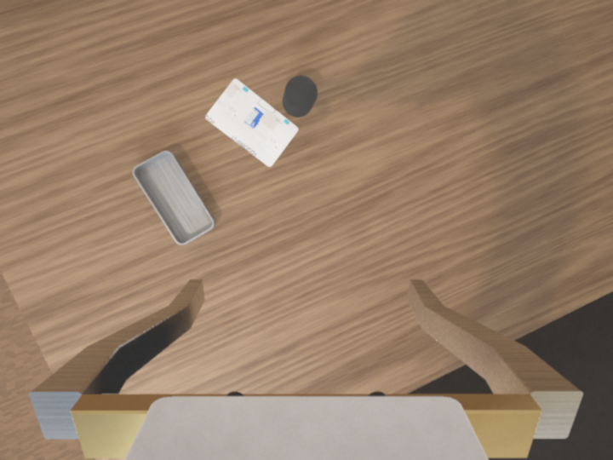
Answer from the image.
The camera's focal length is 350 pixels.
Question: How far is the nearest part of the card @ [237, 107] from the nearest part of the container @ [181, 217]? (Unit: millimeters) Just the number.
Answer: 50

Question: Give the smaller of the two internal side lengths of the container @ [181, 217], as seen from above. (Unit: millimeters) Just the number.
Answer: 40

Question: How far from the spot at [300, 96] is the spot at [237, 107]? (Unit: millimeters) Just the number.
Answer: 71

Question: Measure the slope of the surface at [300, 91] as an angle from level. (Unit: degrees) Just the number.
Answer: 0

